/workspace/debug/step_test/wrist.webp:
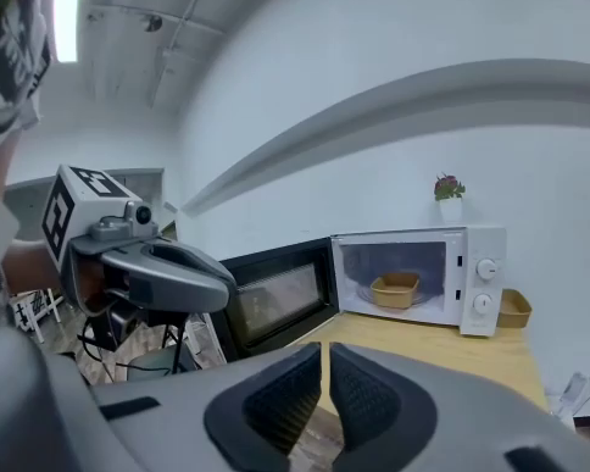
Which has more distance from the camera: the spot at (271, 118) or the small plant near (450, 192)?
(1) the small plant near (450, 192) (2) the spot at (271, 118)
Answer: 2
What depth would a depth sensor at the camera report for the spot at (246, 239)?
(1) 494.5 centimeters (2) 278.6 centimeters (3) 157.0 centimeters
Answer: 3
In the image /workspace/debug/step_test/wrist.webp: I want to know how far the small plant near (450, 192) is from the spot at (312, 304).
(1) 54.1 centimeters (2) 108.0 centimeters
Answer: 1
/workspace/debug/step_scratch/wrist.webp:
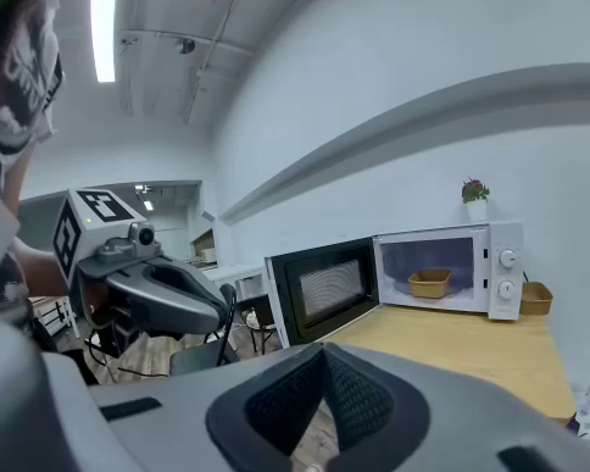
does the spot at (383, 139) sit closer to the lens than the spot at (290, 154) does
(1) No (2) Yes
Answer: 2
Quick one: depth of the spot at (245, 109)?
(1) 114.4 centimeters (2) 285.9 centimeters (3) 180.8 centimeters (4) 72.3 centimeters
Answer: 3
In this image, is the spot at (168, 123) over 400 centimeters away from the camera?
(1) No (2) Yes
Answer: 1
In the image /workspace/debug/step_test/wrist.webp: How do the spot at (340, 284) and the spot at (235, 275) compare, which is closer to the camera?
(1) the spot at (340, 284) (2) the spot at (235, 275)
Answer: 2
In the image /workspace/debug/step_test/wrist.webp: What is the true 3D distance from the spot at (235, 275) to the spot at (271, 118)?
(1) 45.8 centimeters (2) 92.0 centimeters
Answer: 2
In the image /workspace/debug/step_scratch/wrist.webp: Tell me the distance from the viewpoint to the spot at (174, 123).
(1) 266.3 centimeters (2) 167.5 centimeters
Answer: 1
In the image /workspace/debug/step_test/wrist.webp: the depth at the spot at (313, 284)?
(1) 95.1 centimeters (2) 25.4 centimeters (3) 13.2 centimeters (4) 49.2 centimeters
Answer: 4
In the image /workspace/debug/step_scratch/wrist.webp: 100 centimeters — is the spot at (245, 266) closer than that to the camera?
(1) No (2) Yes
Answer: 1
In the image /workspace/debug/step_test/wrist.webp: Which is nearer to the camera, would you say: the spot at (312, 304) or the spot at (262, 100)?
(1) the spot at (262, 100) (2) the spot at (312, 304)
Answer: 2
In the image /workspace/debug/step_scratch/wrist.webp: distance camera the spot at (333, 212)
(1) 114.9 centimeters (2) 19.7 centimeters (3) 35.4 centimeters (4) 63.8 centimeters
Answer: 1
